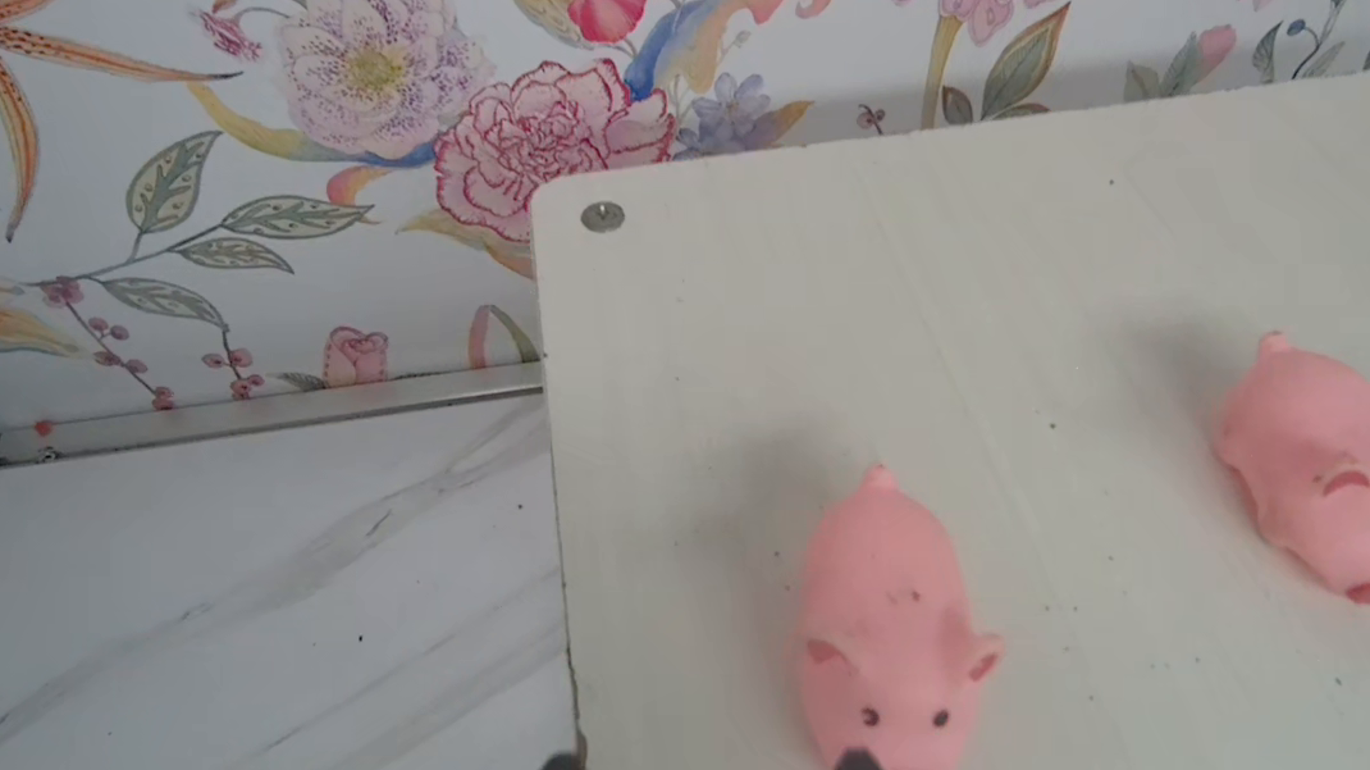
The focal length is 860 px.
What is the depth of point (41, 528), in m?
0.563
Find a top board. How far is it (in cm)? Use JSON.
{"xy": [1225, 235], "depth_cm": 24.1}
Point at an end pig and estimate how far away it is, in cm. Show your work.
Position in the image: (886, 632)
Edge pixels: (800, 595), (992, 670)
Size in the image = √((992 − 800)² + (670 − 595)²) = 206 px
Physical size ≈ 3.3 cm
Distance from the camera = focal length × physical size ÷ size in the image = 860 × 3.3 ÷ 206 = 13.8 cm
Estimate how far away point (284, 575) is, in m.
0.544
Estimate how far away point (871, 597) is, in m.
0.144
